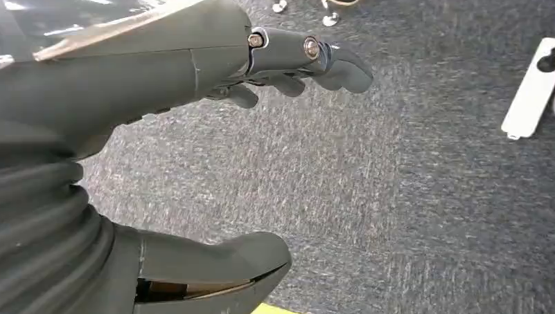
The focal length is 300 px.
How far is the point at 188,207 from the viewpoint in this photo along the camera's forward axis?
0.920 meters

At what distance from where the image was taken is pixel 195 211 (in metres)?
0.904

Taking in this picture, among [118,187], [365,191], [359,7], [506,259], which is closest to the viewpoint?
[506,259]

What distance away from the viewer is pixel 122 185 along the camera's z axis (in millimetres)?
1072

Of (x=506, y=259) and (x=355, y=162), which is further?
(x=355, y=162)

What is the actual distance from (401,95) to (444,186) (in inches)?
9.82

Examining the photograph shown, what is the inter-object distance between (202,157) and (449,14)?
81.0cm

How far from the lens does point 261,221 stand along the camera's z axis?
0.799m

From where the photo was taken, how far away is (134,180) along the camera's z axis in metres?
1.057

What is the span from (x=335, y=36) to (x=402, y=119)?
33.9 cm

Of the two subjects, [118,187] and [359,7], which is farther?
[118,187]

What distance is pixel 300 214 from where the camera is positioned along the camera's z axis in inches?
29.89

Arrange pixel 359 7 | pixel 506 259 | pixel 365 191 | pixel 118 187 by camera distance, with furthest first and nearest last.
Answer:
pixel 118 187 → pixel 359 7 → pixel 365 191 → pixel 506 259

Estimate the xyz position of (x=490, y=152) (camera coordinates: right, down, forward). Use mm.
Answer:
(463, -10, 623)

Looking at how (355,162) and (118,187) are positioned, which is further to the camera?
(118,187)

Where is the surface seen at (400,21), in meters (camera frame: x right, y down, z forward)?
(0.339, -0.377, 0.807)

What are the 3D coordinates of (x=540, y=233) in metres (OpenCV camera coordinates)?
(0.506, 0.147, 0.546)

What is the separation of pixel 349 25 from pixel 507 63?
0.418m

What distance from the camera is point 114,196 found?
1070 millimetres

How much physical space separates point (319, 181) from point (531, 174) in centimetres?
45.1

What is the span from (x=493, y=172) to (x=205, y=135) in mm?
794

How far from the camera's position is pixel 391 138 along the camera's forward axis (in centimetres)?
72.0

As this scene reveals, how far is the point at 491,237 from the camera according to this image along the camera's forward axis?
0.575m
